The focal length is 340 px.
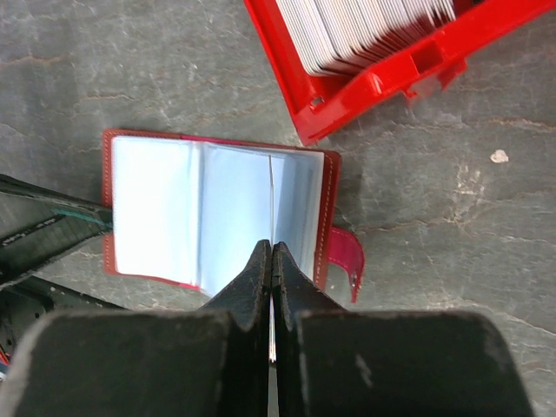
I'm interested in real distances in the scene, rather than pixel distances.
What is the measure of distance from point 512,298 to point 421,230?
2.16 inches

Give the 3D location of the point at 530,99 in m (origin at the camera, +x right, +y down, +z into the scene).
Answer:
(0.115, -0.050, 0.152)

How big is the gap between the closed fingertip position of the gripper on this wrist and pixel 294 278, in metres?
0.05

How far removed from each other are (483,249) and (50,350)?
0.19m

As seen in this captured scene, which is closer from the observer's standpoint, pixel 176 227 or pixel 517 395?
pixel 517 395

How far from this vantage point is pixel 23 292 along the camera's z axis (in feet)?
0.98

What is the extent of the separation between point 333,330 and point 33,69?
313 mm

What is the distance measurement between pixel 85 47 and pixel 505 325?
12.17 inches

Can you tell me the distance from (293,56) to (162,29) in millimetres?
111

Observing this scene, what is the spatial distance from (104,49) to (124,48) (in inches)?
0.67

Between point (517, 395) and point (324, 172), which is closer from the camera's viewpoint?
point (517, 395)

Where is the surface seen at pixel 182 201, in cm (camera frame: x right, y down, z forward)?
(-5.9, -0.5, 21.4)

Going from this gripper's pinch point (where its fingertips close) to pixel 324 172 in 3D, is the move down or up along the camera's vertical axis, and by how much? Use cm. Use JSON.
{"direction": "up", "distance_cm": 3.8}

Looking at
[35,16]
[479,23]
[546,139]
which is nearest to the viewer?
[479,23]

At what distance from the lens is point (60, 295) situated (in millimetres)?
291

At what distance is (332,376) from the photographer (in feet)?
0.10

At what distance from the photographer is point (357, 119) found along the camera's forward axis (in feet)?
0.59

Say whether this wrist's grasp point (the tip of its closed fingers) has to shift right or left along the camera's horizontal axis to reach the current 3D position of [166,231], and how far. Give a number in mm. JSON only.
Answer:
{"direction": "left", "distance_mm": 70}

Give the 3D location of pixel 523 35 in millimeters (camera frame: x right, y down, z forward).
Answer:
(109, -77, 149)

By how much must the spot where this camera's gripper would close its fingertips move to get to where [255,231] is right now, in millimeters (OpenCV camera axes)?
(-9, -5, 42)

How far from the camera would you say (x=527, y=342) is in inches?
6.77

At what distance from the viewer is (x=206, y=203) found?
0.21 metres

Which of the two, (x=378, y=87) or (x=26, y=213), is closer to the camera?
(x=378, y=87)

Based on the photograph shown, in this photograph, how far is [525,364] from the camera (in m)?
0.17

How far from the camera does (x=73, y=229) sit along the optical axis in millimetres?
224

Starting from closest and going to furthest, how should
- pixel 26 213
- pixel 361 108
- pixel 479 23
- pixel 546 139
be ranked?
pixel 479 23, pixel 361 108, pixel 546 139, pixel 26 213

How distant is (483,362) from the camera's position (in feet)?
0.10
